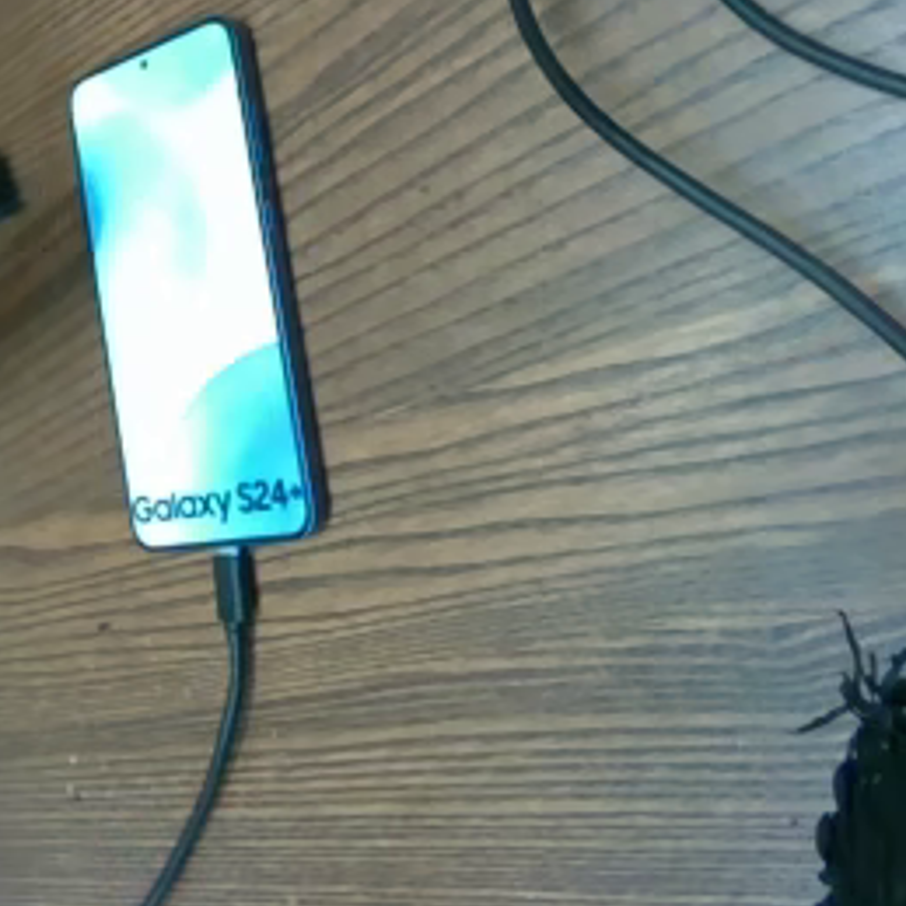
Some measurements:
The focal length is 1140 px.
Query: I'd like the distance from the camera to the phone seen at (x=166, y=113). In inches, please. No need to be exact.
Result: 14 inches
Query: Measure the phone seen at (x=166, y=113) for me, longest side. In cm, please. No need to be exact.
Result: 16 centimeters
